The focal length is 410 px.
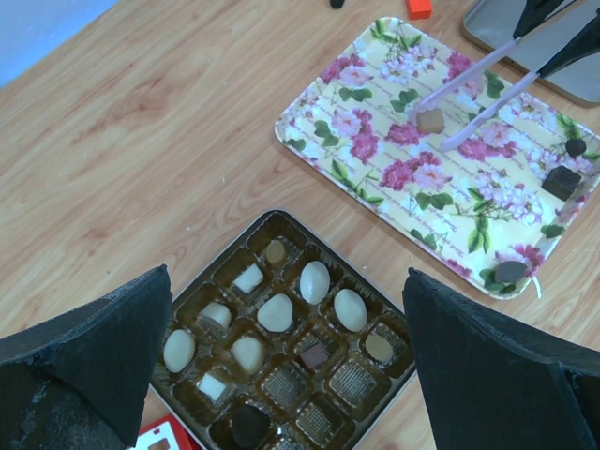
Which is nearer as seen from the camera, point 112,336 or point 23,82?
point 112,336

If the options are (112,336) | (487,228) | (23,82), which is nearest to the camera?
(112,336)

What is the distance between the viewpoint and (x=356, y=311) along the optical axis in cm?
36.2

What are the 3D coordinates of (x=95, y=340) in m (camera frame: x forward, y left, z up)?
(0.089, 0.046, -0.026)

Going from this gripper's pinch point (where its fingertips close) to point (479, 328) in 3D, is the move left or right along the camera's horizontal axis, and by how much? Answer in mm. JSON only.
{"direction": "right", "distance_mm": 46}

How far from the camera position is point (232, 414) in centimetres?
33.2

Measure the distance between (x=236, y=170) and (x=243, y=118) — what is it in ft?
0.213

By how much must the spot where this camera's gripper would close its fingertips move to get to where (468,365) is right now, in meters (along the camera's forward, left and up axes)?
(-0.052, -0.045, -0.015)

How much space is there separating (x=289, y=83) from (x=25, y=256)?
1.124 feet

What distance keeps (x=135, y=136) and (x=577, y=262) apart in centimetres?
47.9

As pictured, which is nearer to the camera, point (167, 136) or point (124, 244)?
point (124, 244)

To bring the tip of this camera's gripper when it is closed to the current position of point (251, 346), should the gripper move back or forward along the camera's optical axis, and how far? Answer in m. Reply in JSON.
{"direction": "forward", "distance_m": 0.208}

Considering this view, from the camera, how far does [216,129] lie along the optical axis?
456 millimetres

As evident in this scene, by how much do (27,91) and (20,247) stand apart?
201 mm

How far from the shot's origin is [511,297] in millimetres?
368

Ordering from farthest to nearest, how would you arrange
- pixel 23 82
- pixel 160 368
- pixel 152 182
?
pixel 23 82 > pixel 152 182 > pixel 160 368

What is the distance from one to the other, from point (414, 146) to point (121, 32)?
391 mm

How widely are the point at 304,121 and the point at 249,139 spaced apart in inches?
2.50

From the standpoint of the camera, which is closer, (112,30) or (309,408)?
(309,408)

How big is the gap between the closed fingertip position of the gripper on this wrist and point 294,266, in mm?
233

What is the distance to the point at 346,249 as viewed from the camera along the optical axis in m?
0.405

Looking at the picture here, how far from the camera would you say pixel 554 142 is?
43.4 cm

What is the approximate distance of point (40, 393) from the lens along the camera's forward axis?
0.226 ft

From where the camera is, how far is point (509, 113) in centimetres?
44.7

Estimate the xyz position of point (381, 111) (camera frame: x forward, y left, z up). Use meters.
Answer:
(0.451, -0.089, 0.126)

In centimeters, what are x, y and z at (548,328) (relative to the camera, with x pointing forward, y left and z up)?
(37.5, -22.9, -9.5)

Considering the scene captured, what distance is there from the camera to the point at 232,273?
364mm
